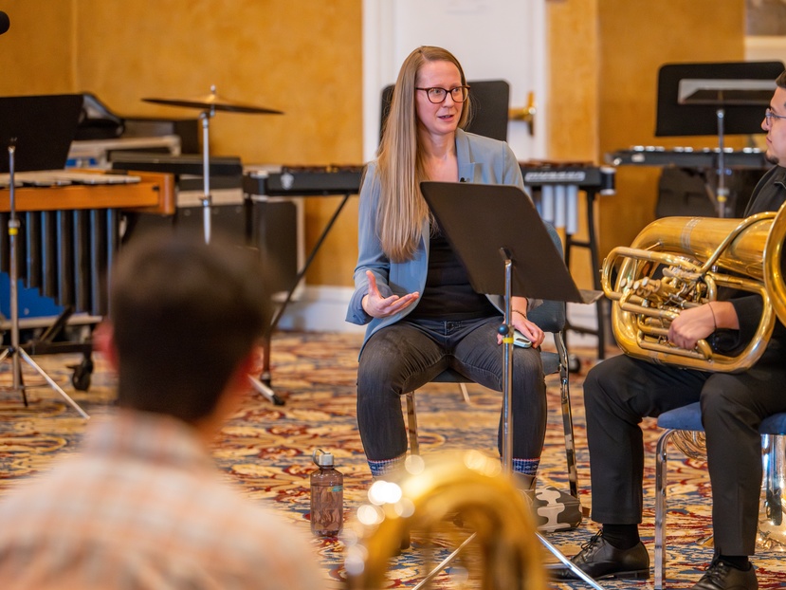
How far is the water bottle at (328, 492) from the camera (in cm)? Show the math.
Endpoints: (326, 451), (326, 536)
True size ≈ 26.3 cm
Apparent size = 536 - 451 = 85 px
Focal length ≈ 2420 px
Distance = focal length * true size / apparent size = 2420 * 26.3 / 85 = 748.8 cm
